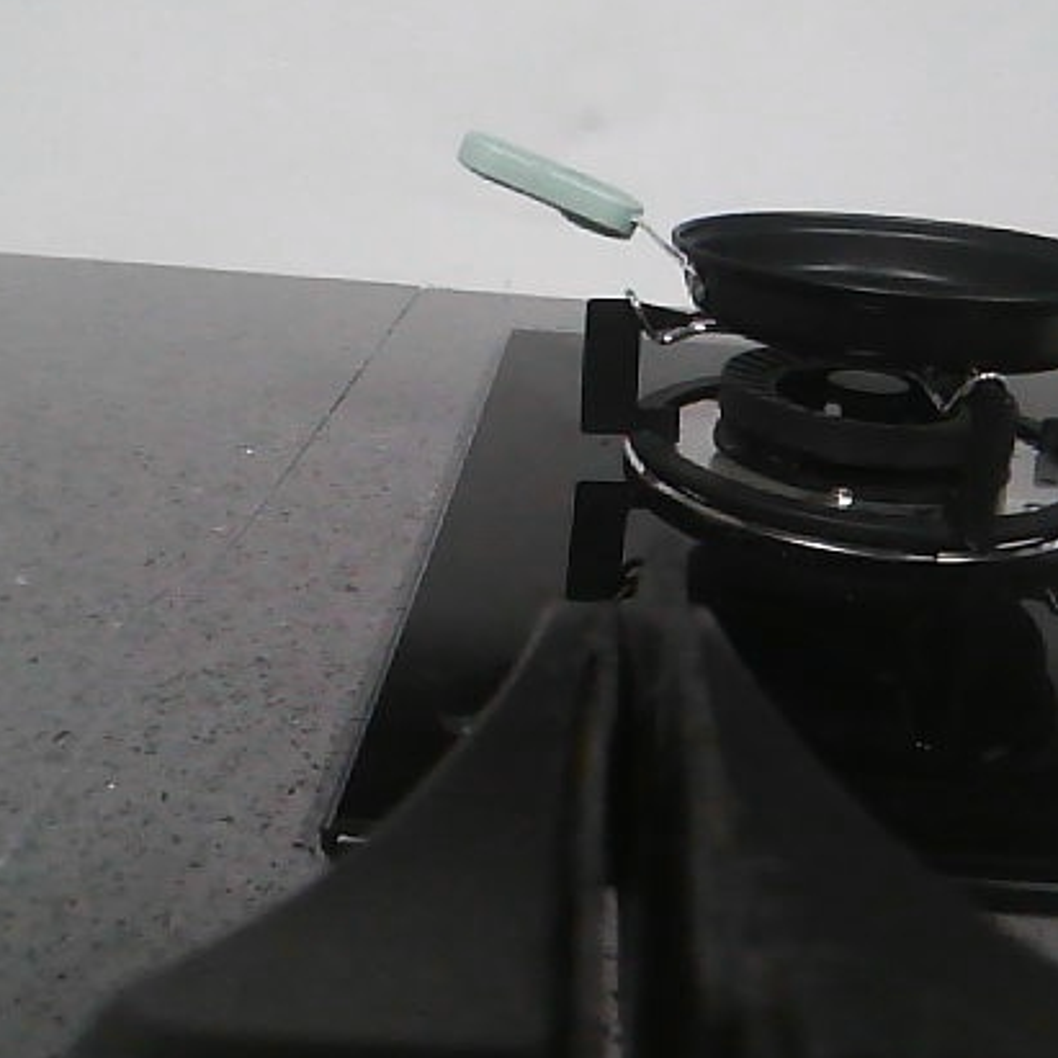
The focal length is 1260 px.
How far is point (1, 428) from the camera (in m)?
0.469
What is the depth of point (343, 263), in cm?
74.2
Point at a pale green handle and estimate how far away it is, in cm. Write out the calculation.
Pixel: (549, 184)
Edges: (461, 146), (643, 227)
Size in the image = √((643 - 461)² + (227 - 146)²) = 199 px
Actual size ≈ 6.2 cm
Depth = focal length · actual size / size in the image = 1260 · 6.2 / 199 = 39.3 cm
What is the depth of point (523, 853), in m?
0.074
